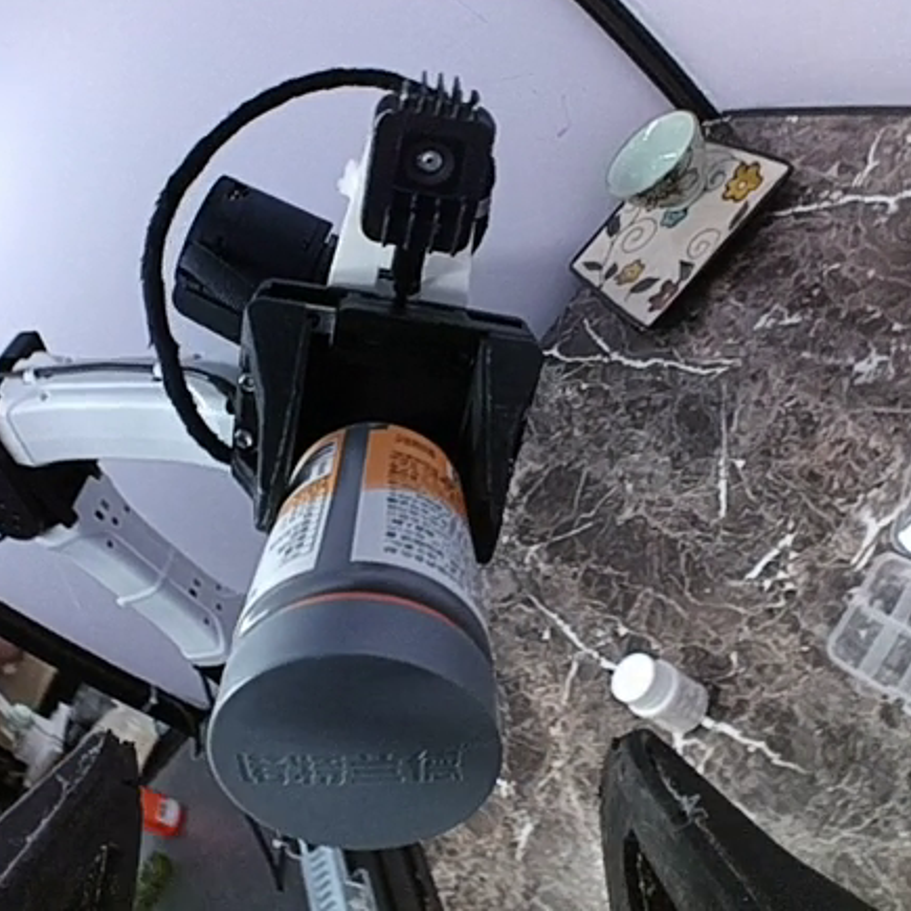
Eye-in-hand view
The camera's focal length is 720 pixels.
Which side of the grey cap at (352, 738), left or right in the image, would need padding to protect it from a sideways knock against the small white bottle at (650, 685)? Right.
To put the grey cap at (352, 738) on the opposite side of the small white bottle at (650, 685) in the camera's view, should it be moved left or right? Right.
